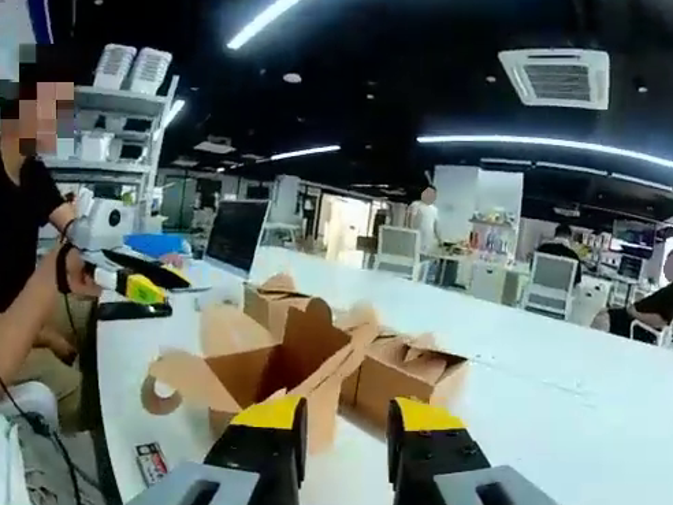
distance from camera to point <173, 345>?
Answer:
40 cm
What is the distance between point <561, 133> and point <322, 207>, measured point to point?
Answer:
434 cm
Does the camera see point <229, 189> from a shorter distance than point <141, 110>? True or false?
Answer:
false
Work out whether point <520, 366> or point <322, 207> is the more distant one.
Answer:
point <322, 207>
What distance is point <561, 133> from the camera at?
Answer:
249 cm
Estimate the distance from the camera to point <402, 431>.
Answer:
8 cm
